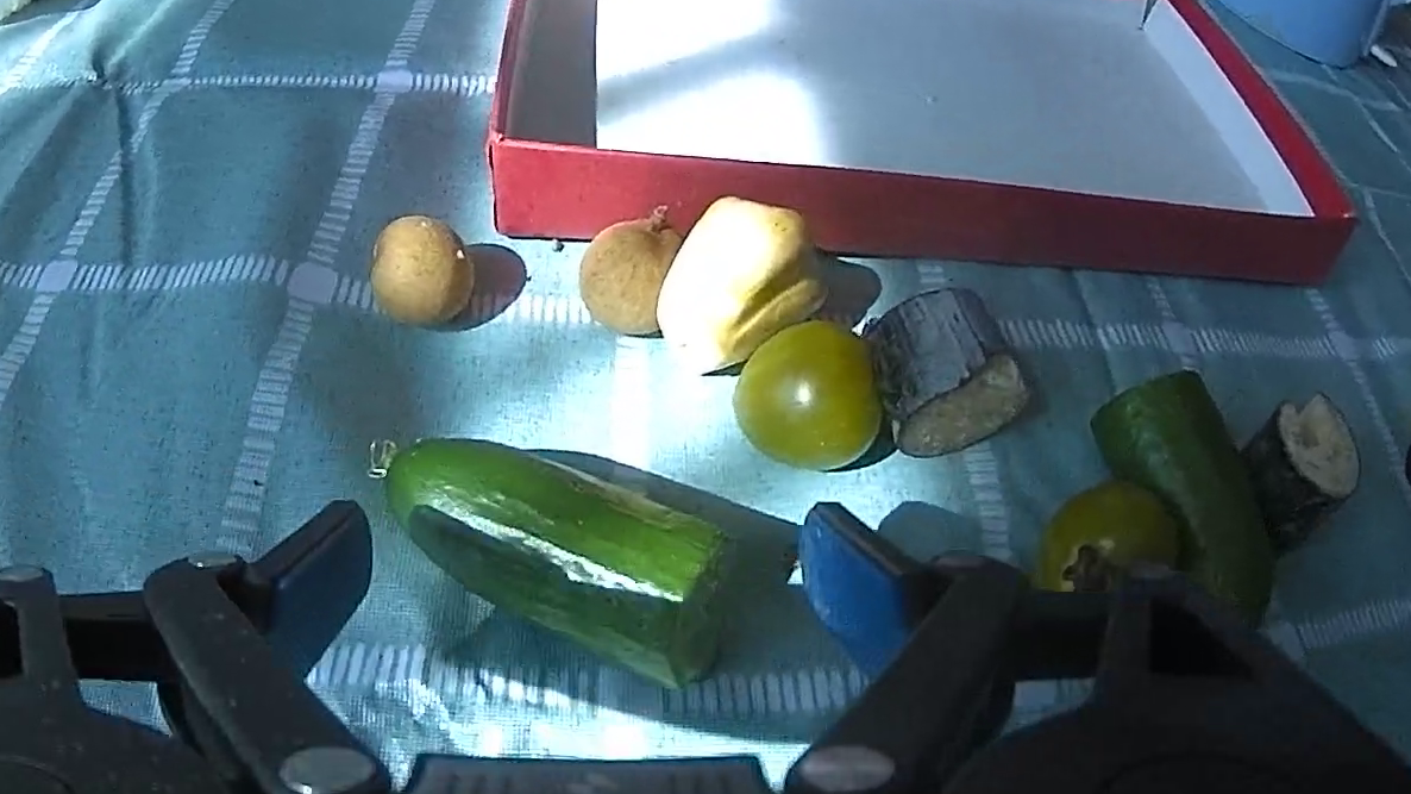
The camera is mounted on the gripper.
Question: Planning a pinch grasp: is the whole small cucumber located at (x=593, y=562) narrower than the 1 cm finger gap?
Answer: no

Question: What depth does the camera see the whole small cucumber located at (x=593, y=562) at? (Unit: cm) Roughly is fine.
Answer: ~16 cm

